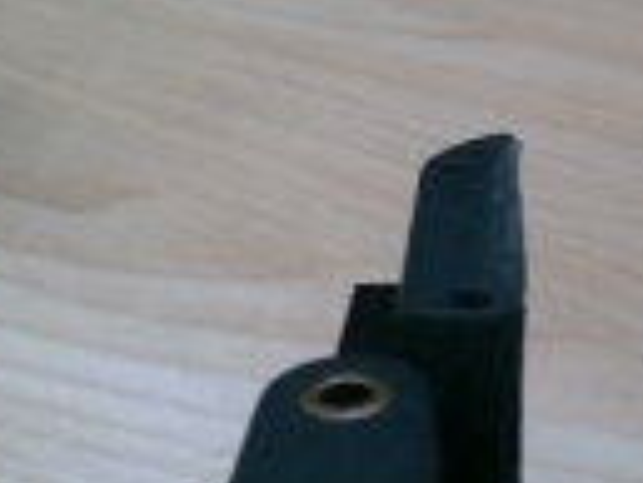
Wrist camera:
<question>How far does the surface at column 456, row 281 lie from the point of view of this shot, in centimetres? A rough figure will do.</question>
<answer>8</answer>
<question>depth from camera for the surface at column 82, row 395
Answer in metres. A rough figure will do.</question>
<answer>0.22</answer>
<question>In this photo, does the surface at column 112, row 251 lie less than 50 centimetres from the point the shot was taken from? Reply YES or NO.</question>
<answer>YES</answer>
